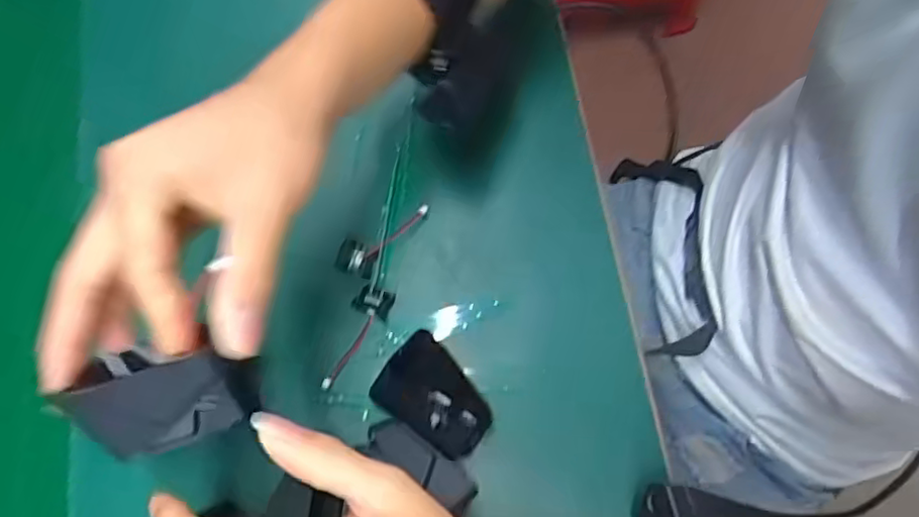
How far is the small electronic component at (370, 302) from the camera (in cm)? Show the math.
Edges: (353, 298), (388, 314)
Physical span ≈ 2.4 cm
Span in the image = √((388 − 353)² + (314 − 298)²) = 38 px
Focal length ≈ 650 px
Distance = focal length × physical span / span in the image = 650 × 2.4 / 38 = 41.1 cm
